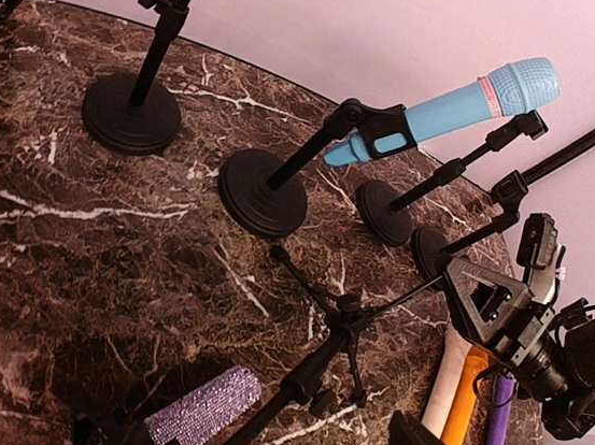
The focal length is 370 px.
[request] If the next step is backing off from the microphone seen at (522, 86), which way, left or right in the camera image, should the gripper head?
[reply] left
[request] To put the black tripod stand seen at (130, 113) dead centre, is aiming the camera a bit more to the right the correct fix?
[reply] no
